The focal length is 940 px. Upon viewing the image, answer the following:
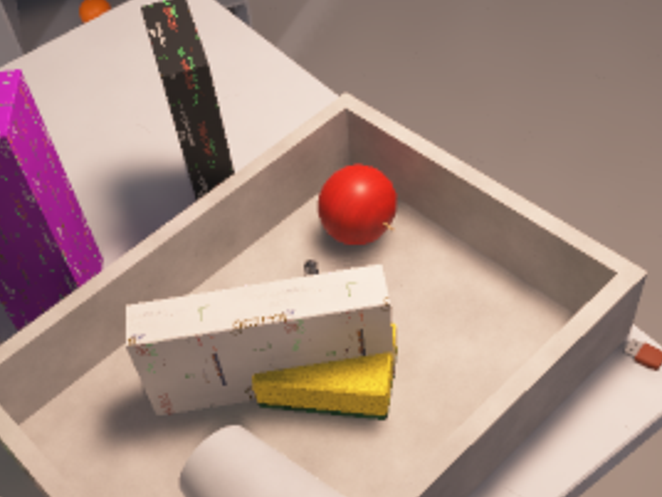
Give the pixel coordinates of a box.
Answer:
(255, 335)

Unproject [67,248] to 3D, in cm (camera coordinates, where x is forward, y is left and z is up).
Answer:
(72.7, 20.4, 0.0)

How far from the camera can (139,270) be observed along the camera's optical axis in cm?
72.8

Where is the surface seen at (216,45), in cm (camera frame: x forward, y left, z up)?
(100.8, 12.2, 21.4)

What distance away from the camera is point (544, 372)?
62.7 centimetres

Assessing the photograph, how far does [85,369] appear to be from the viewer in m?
0.742

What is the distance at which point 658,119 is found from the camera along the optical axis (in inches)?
80.61

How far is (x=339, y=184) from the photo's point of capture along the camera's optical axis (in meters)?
0.766

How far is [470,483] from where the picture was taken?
2.105 ft

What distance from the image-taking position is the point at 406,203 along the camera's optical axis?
0.833 metres

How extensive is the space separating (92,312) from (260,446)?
18.7cm

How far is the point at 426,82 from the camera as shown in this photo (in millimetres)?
2193
